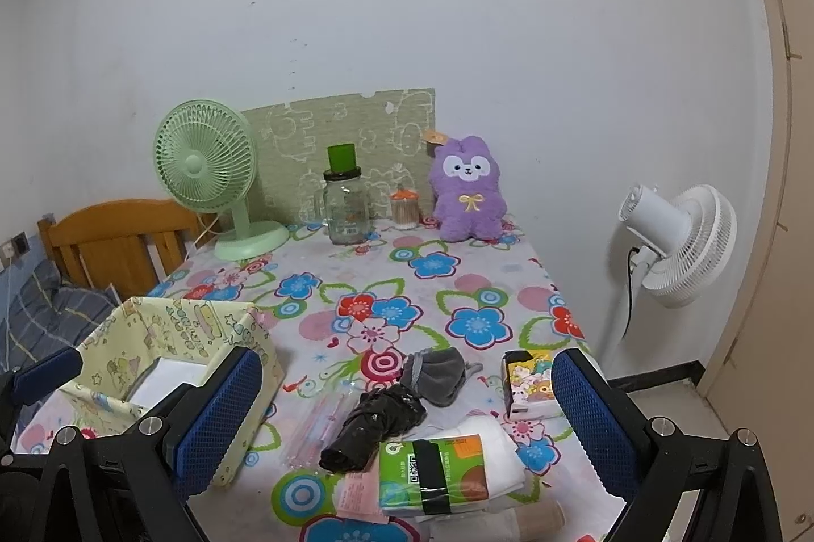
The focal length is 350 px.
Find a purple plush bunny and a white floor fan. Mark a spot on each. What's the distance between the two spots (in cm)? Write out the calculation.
Purple plush bunny: pixel (463, 175), depth ~ 63.8 cm
White floor fan: pixel (687, 234), depth ~ 55.0 cm
Gap across the image ~ 48.6 cm
Depth gap = 63.8 - 55.0 = 8.8 cm
Straight-line distance = sqrt(gap across the image**2 + depth gap**2) = sqrt(48.6**2 + 8.8**2) = 49.4 cm
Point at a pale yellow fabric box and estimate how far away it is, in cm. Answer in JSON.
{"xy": [147, 329], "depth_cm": 33.9}
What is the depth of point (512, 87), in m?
0.66
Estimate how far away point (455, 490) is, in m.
0.19
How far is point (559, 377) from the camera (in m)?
0.10
